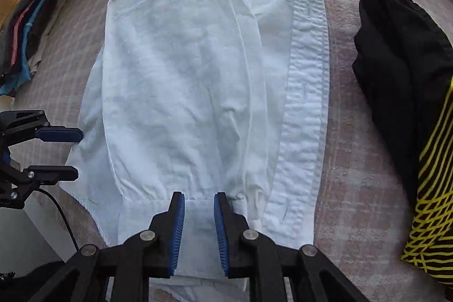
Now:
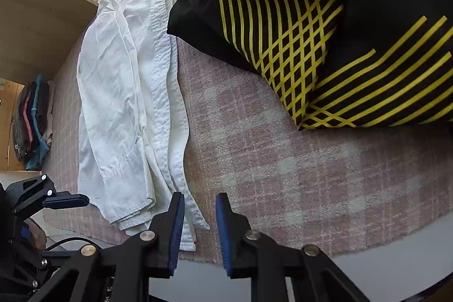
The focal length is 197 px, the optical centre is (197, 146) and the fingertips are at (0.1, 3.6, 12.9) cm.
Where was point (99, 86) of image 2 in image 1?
[146, 34]
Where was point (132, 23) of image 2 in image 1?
out of view
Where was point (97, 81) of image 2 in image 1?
[144, 25]
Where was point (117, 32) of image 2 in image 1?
out of view
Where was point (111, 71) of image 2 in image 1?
[184, 25]
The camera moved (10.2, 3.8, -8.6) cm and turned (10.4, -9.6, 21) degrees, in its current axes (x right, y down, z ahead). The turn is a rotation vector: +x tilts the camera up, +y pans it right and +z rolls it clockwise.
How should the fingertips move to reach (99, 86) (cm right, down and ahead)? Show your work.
Match in image 1: (146, 34)
Lens distortion: too large to triangulate
Depth by eye ~ 26.1 cm
Right of the camera ~ -14.8 cm
Down from the camera ~ -9.1 cm
Offset = (right, down, depth) - fingertips = (-14.8, -9.1, 26.1) - (0.1, 3.6, 12.9) = (-14.9, -12.7, 13.2) cm
Would the fingertips close on that exact spot? no
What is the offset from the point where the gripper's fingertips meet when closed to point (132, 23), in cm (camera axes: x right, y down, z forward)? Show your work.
Match in image 1: out of view, so can't triangulate
Depth by eye ~ 22.8 cm
Right of the camera ~ -9.2 cm
Down from the camera ~ -17.4 cm
Offset = (right, down, depth) - fingertips = (-9.2, -17.4, 22.8) - (0.1, 3.6, 12.9) = (-9.3, -21.0, 9.9) cm
Would the fingertips close on that exact spot? no
